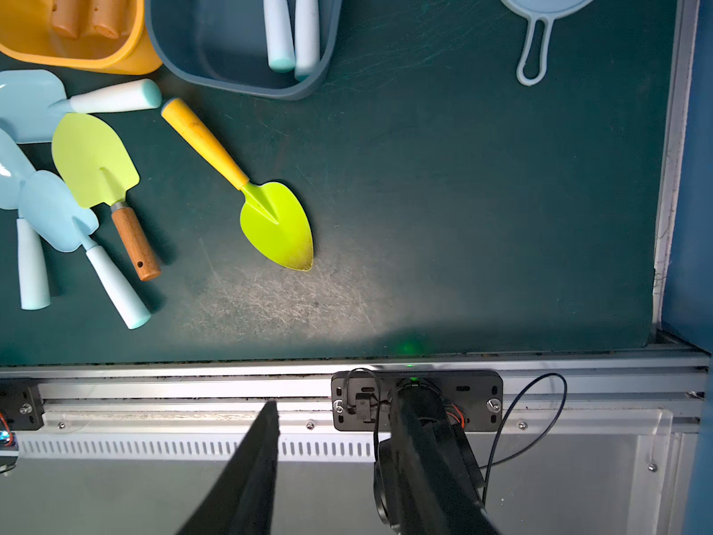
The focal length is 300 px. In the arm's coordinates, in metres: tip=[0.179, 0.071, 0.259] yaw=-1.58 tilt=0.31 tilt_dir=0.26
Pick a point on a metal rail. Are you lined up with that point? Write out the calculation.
Metal rail: pixel (271, 371)
Spot straight below the gripper: (353, 261)
Gap right in the picture ≈ -0.100 m
Gap up in the picture ≈ -0.135 m
Picture right, in the arm's axes = (cos(yaw), sin(yaw)) = (cos(-1.58), sin(-1.58)) = (-0.009, -1.000)
Picture up, in the arm's axes = (-sin(yaw), cos(yaw)) = (1.000, -0.009)
Move = gap right * picture right + gap up * picture up = -0.100 * (-0.009, -1.000) + (-0.135) * (1.000, -0.009) = (-0.134, 0.101) m
Target = tip + move = (0.179, 0.071) + (-0.134, 0.101) = (0.045, 0.172) m
Length of the move = sqrt((-0.134)^2 + 0.101^2) = 0.168 m
Lined up (within 0.02 m)? 0.168 >= 0.02, so no
